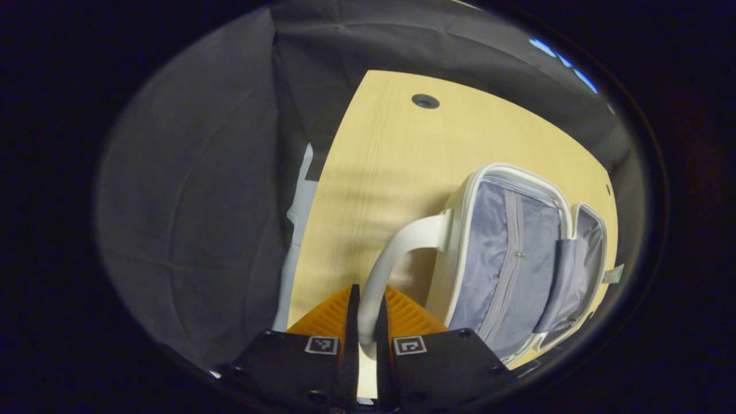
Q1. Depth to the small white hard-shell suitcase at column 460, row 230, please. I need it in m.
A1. 0.132

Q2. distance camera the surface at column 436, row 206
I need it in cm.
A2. 25.1

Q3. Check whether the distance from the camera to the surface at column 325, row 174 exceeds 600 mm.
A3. No.

